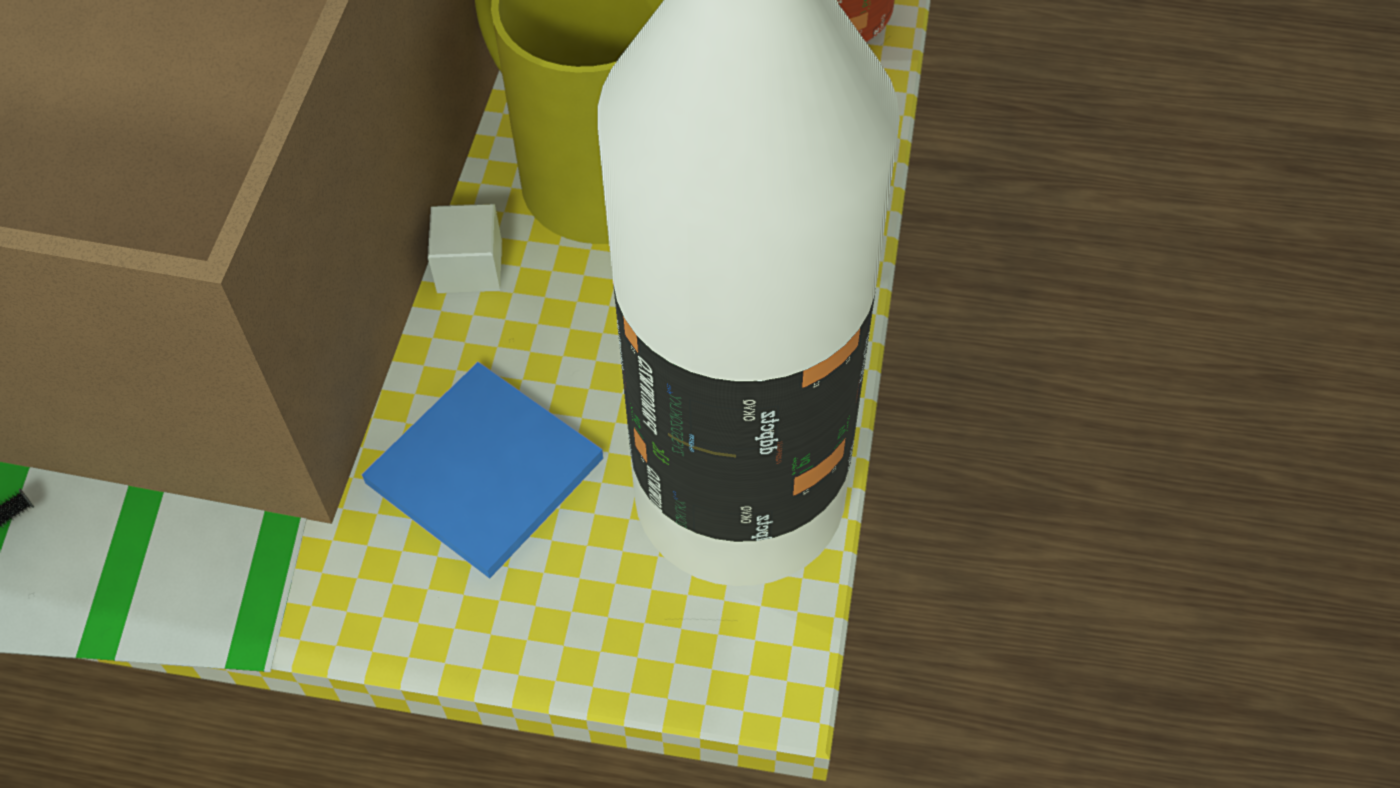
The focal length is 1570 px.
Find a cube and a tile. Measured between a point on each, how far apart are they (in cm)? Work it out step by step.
Cube: pixel (465, 248), depth ≈ 68.9 cm
Tile: pixel (483, 468), depth ≈ 65.4 cm
Offset in the image plane ≈ 9.6 cm
Depth offset = 68.9 - 65.4 = 3.5 cm
Straight-line distance = sqrt(offset in the image plane^2 + depth offset^2) = sqrt(9.6^2 + 3.5^2) = 10.2 cm
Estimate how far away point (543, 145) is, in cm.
67.5
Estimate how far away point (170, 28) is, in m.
0.796
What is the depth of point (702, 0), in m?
0.408
